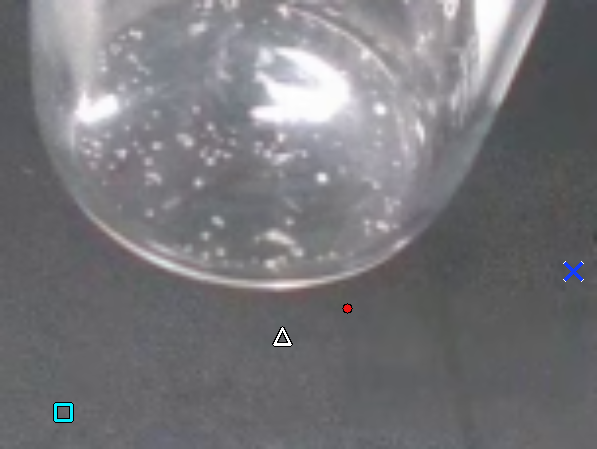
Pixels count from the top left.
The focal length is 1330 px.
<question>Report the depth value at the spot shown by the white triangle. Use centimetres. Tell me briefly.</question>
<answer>Depth: 34.2 cm.</answer>
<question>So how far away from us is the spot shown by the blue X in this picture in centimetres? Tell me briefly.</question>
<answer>It's about 37.5 cm away.</answer>
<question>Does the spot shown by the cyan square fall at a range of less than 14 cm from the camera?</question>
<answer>No</answer>
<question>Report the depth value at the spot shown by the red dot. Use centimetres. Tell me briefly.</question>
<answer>I'd estimate 35.2 cm.</answer>
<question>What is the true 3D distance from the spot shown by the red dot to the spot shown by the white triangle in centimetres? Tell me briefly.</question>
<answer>The distance is about 2.1 cm.</answer>
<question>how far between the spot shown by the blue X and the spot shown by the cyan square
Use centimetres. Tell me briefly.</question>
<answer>I get 14.9 cm.</answer>
